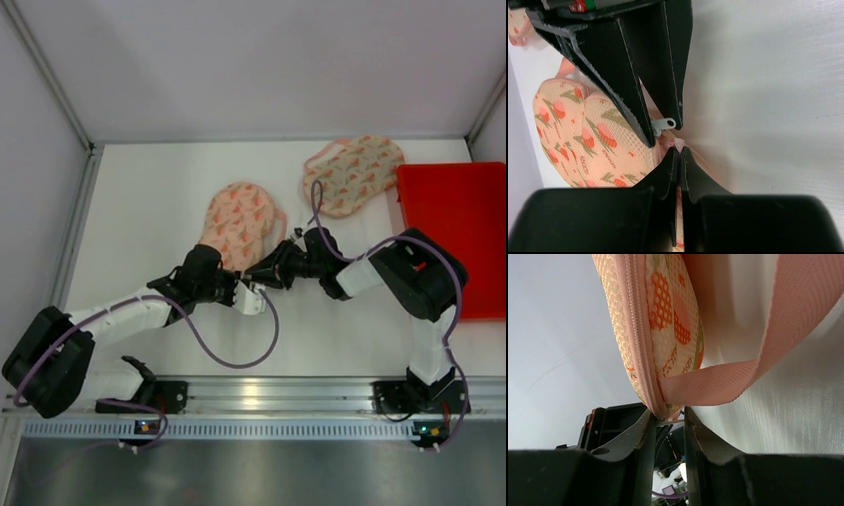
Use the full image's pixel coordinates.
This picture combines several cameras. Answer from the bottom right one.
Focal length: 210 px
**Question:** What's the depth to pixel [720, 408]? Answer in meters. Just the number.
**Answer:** 0.242

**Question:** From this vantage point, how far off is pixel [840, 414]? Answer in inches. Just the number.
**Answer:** 2.9

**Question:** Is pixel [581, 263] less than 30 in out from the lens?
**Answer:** yep

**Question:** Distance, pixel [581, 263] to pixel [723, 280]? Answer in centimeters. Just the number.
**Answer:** 55.5

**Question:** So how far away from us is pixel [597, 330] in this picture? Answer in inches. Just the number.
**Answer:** 24.0

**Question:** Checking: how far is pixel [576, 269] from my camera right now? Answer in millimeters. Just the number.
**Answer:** 527

